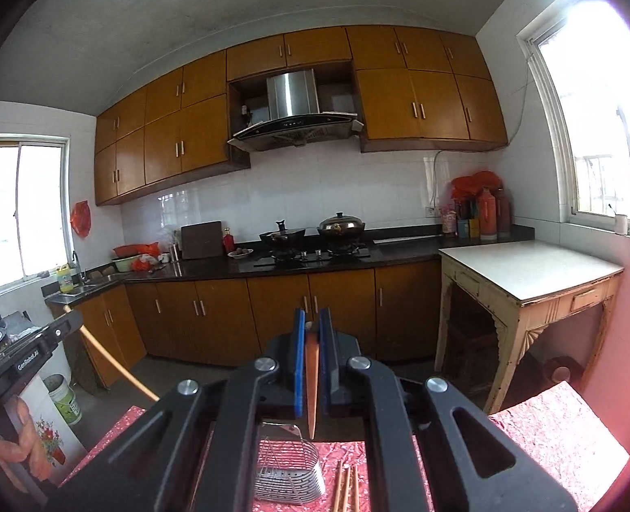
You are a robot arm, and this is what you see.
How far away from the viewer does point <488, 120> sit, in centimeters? 128.2 cm
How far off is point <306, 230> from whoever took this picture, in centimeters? 193.4 cm
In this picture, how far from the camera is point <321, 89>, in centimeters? 170.5 cm
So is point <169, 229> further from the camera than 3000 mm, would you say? Nope
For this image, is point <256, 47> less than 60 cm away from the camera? Nope
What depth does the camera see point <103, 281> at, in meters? 1.561 m
